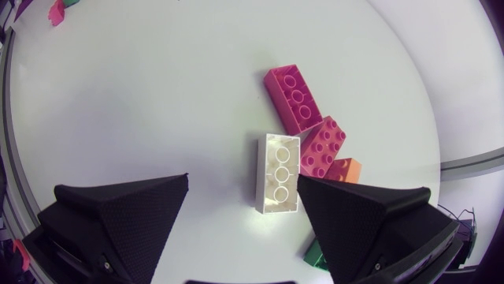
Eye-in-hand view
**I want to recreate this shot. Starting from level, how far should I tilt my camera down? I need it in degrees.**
70 deg

